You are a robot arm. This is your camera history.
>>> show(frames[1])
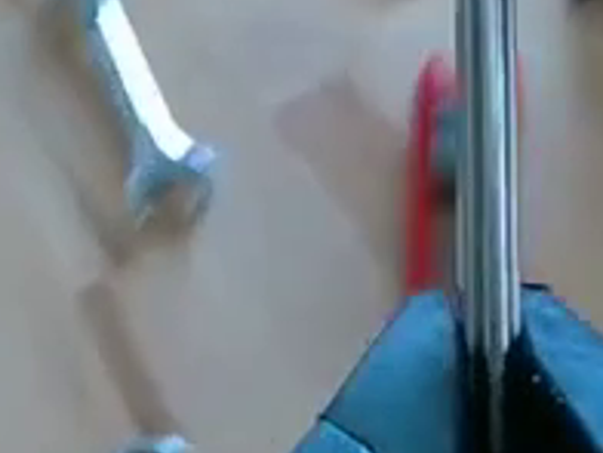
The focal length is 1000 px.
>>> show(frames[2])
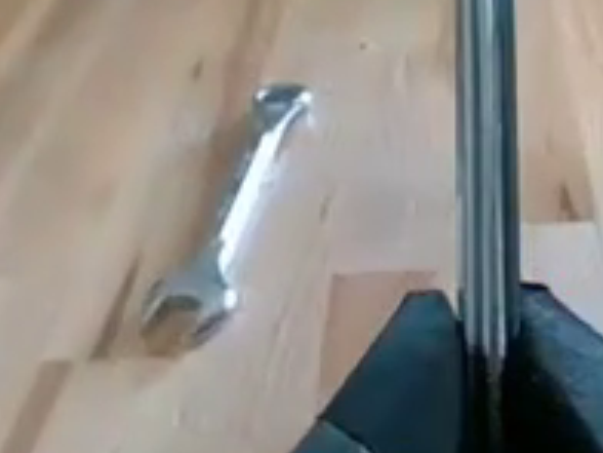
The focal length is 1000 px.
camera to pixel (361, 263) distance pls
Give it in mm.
approx. 329 mm
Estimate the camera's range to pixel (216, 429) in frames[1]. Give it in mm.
approx. 288 mm
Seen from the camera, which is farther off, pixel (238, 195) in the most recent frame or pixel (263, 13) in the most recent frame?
pixel (263, 13) in the most recent frame
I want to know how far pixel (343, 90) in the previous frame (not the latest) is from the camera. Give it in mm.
approx. 360 mm
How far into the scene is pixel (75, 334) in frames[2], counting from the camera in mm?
approx. 325 mm
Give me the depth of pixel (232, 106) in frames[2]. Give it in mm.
approx. 422 mm
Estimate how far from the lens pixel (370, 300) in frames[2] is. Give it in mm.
approx. 315 mm
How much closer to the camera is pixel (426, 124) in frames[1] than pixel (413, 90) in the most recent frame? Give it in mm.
81 mm
